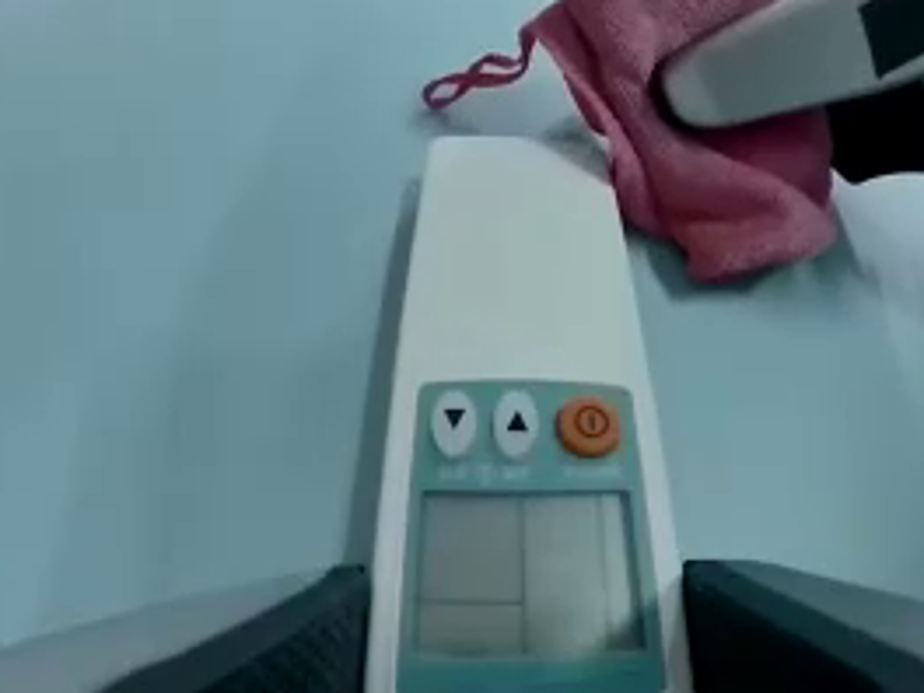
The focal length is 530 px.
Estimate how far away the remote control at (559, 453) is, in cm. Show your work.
True size: about 5.6 cm
Endpoints: (381, 457), (664, 452)
Size in the image = sqrt((664 - 381)^2 + (457 - 452)^2) = 283 px
Depth = focal length * true size / size in the image = 530 * 5.6 / 283 = 10.5 cm
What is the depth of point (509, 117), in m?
0.195
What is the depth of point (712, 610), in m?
0.078
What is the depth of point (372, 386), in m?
0.125
